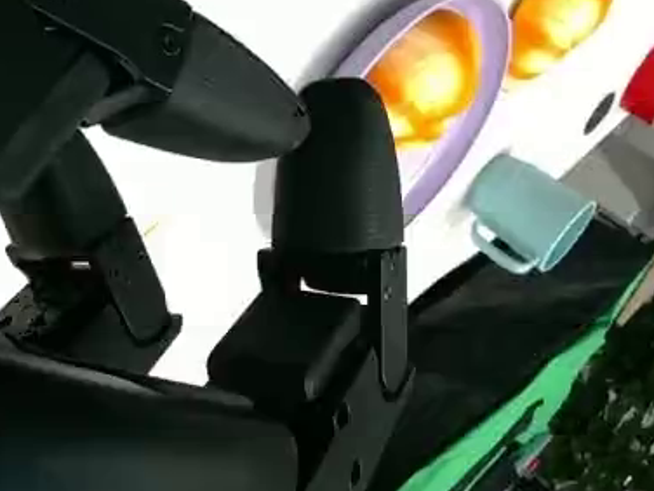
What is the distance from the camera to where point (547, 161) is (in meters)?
0.78

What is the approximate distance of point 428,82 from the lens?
370 millimetres

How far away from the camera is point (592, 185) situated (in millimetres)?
2298

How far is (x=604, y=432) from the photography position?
394.8 centimetres

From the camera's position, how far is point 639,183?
7.187 feet

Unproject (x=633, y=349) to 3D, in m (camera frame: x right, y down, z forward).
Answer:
(1.766, 0.600, 3.928)

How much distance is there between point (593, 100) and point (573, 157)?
0.10m

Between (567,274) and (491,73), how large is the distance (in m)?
0.82

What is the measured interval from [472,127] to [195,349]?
0.818 ft

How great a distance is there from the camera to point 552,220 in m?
0.61

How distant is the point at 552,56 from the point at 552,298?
2.436 feet

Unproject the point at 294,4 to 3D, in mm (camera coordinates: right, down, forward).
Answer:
(-15, -108, 309)

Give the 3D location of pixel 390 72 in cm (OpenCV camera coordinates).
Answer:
(3.3, -9.0, 36.1)

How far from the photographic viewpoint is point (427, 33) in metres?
0.36

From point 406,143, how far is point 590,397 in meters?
3.94

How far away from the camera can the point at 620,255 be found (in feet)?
4.14

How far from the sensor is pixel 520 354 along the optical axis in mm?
1079
